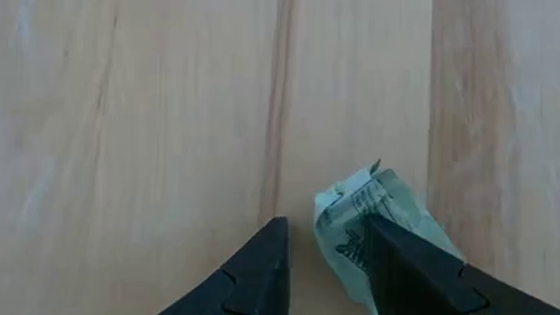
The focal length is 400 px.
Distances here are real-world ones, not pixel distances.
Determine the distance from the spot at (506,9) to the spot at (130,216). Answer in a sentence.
That's roughly 130 mm.
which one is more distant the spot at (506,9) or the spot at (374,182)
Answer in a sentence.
That would be the spot at (506,9).
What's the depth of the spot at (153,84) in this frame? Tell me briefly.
Roughly 116 mm from the viewpoint.
